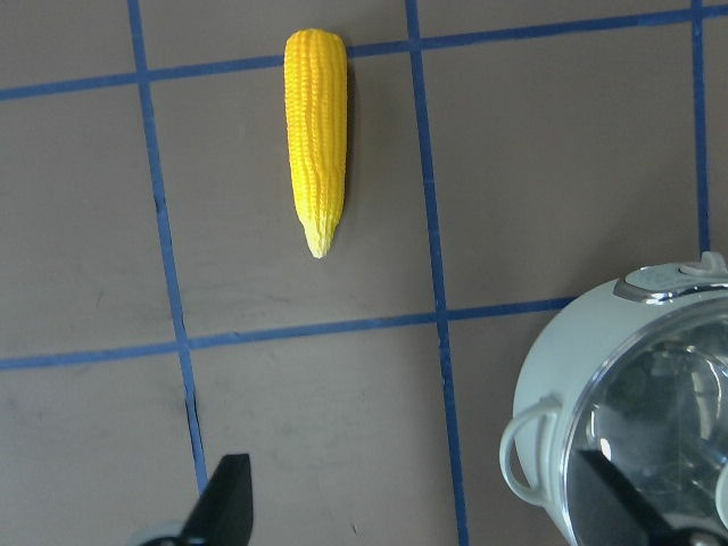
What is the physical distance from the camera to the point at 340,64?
0.42 m

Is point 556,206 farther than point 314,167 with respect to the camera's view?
Yes

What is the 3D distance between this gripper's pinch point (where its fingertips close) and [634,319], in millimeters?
248

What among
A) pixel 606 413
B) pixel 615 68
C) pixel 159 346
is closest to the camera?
pixel 606 413

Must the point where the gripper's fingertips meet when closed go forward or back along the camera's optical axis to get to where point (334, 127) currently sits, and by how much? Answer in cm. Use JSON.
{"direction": "forward", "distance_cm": 27.0}

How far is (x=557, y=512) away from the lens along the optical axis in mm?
365

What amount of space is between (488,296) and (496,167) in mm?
116

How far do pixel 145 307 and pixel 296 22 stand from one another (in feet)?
0.95

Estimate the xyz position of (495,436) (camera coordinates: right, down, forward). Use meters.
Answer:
(0.119, 0.155, 0.498)

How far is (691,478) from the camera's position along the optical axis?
428 mm

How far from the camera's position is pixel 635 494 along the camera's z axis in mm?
120

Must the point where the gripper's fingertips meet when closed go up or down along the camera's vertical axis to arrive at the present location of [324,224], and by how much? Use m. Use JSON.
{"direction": "up", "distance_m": 0.099}

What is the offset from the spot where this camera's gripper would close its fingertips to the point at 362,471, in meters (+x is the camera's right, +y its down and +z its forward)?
(-0.018, 0.133, 0.344)

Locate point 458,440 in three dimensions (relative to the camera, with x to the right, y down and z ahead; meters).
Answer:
(0.085, 0.160, 0.499)

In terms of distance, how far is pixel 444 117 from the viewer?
0.46 metres

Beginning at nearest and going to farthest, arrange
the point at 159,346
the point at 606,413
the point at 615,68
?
the point at 606,413
the point at 615,68
the point at 159,346

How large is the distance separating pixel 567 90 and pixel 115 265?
43.4 cm

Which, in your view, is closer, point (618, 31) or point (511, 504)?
point (618, 31)

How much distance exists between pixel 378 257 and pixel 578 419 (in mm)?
215

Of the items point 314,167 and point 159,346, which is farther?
point 159,346

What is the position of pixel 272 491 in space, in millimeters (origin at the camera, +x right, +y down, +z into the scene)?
(-93, 213, 508)

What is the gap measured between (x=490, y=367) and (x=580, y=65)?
279 millimetres

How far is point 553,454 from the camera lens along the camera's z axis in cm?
35.5

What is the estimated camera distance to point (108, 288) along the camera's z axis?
0.49m

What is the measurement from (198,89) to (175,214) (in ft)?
0.37

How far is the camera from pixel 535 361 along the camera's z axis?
40.7 centimetres

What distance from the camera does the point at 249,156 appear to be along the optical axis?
0.47 metres
